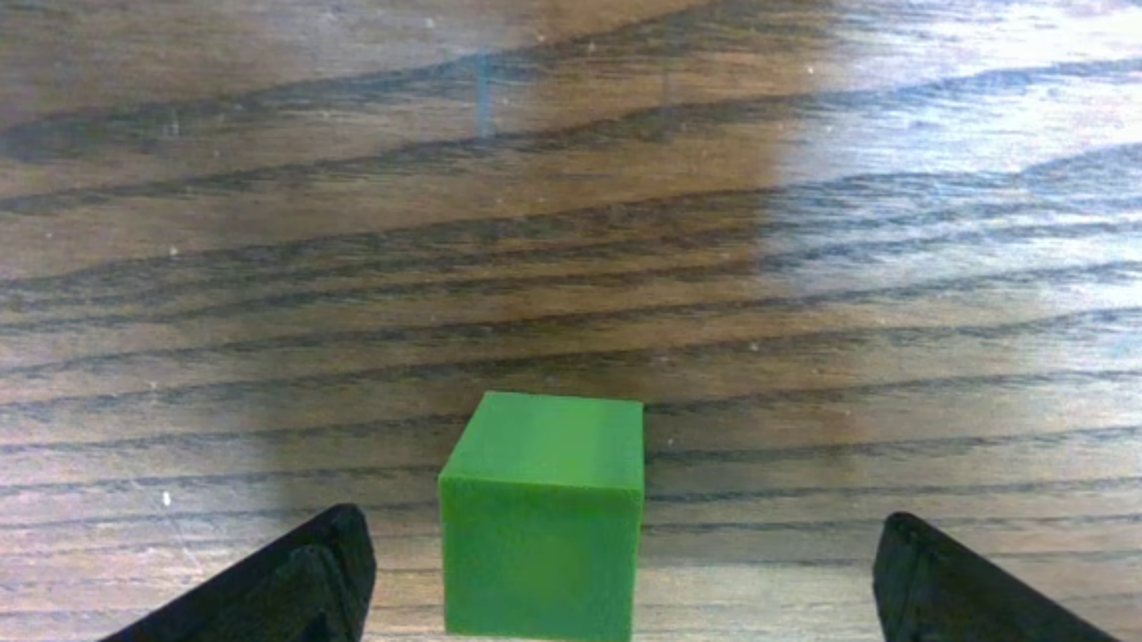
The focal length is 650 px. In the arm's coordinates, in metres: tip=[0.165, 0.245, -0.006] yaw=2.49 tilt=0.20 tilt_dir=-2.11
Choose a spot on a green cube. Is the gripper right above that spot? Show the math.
Green cube: pixel (540, 543)
Where the gripper would land: (621, 544)
Offset right in the image ≈ -0.011 m
Offset up in the image ≈ 0.009 m
Image right, in the arm's axes = (cos(yaw), sin(yaw)) = (cos(2.49), sin(2.49)) = (-0.795, 0.606)
Image up, in the arm's axes = (-sin(yaw), cos(yaw)) = (-0.606, -0.795)
Move = offset right × image right + offset up × image up = -0.011 × (-0.795, 0.606) + 0.009 × (-0.606, -0.795) = (0.003, -0.014) m
Target = tip + move = (0.165, 0.245) + (0.003, -0.014) = (0.168, 0.231) m
Distance to move = √(0.003² + (-0.014)²) = 0.014 m
Lined up (within 0.02 m)? 0.014 < 0.02, so yes
